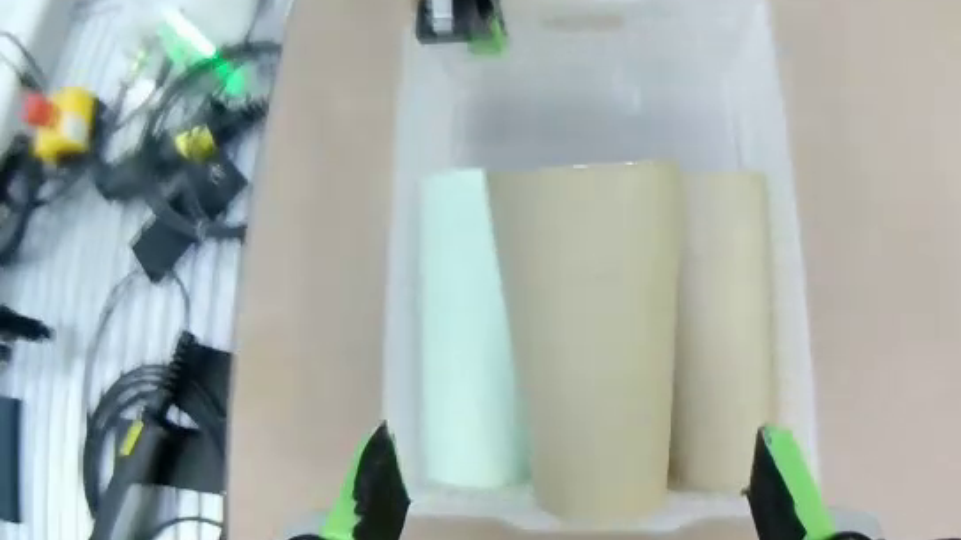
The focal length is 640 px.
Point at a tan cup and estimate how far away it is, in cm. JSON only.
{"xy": [588, 236], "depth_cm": 24.0}
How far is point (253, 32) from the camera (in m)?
0.63
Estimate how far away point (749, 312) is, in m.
0.30
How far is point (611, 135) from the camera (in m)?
0.42
